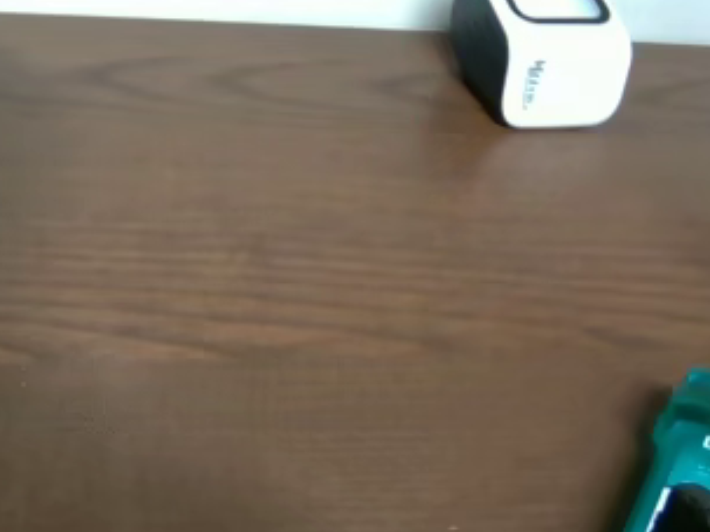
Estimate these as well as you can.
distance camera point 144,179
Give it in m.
~0.395 m
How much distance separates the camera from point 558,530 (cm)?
~27.3 cm
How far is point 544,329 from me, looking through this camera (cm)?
~35.6 cm
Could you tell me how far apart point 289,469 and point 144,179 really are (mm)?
~192 mm
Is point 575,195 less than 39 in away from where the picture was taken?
Yes
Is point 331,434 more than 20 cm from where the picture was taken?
Yes
